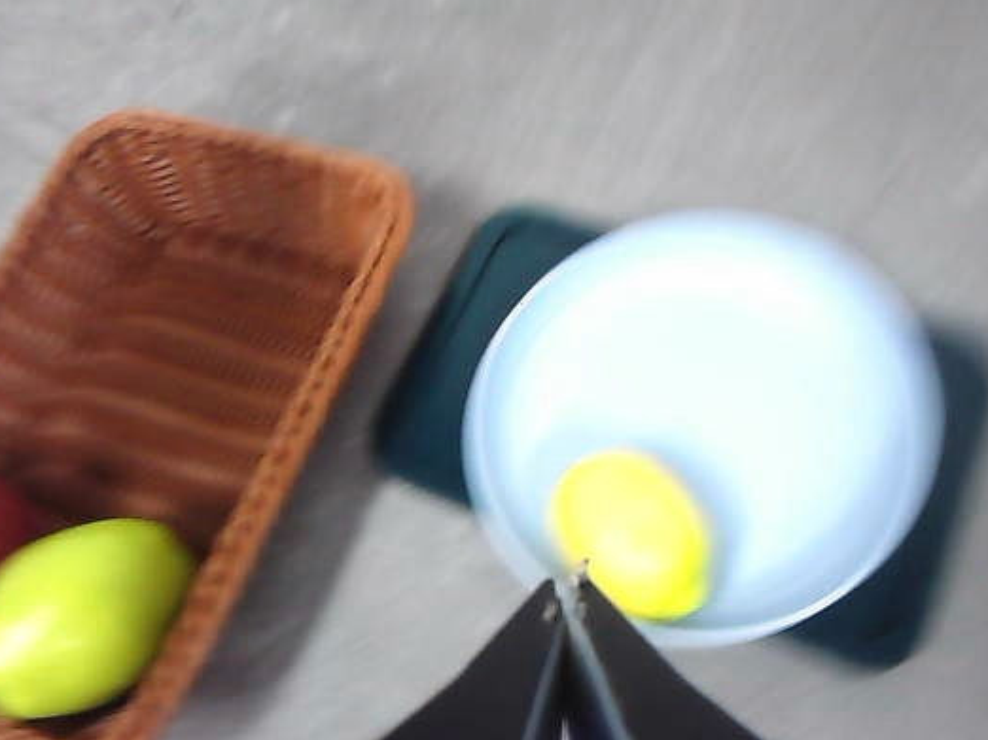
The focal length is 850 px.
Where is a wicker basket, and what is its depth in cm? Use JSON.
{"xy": [154, 349], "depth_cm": 43.9}
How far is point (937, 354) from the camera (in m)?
0.388
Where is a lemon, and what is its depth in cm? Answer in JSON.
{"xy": [623, 515], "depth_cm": 32.2}
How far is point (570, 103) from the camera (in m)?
0.471
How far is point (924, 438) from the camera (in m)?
0.349
